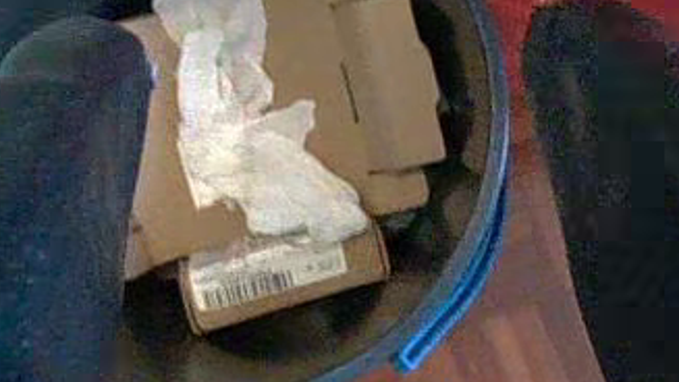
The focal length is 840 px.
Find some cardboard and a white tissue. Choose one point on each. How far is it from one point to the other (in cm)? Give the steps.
Cardboard: at (252, 281), depth: about 51.1 cm
White tissue: at (246, 160), depth: about 53.2 cm
Difference in the image plane: about 7.3 cm
Depth difference = 53.2 - 51.1 = 2.1 cm
Total distance = sqrt(difference in the image plane^2 + depth difference^2) = sqrt(7.3^2 + 2.1^2) = 7.6 cm
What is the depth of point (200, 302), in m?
0.503
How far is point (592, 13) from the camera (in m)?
0.090
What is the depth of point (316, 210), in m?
0.517
